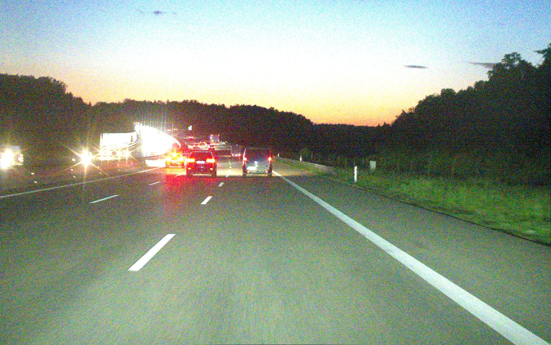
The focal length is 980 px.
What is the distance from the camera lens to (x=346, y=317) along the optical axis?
9.57 metres

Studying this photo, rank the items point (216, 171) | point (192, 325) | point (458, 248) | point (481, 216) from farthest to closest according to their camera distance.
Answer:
1. point (216, 171)
2. point (481, 216)
3. point (458, 248)
4. point (192, 325)

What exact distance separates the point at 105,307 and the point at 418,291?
372cm

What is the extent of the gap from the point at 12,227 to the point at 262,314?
12121mm

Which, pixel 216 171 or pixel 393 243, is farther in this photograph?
pixel 216 171

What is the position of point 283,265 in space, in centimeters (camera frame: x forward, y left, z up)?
(1413, -14, -137)

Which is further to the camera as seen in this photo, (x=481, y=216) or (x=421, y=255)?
(x=481, y=216)

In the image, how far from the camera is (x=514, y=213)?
90.9ft

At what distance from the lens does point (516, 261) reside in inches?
602

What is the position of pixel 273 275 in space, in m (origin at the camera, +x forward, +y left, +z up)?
(12.90, 0.00, -1.39)

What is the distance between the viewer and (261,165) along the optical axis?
6355 centimetres

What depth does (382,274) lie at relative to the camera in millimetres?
13233

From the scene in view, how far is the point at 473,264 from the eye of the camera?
14649 millimetres

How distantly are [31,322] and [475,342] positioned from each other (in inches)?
159

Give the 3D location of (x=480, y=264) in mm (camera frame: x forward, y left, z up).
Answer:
(14631, -3077, -1410)

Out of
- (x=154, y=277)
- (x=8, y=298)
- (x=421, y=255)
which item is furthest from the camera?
(x=421, y=255)

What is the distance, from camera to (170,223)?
22330mm

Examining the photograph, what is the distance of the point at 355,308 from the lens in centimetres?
1019

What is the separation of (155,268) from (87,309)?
3.77m

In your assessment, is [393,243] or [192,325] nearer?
[192,325]

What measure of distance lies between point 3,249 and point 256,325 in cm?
789

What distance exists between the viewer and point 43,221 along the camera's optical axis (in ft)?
73.4

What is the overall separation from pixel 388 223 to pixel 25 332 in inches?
618
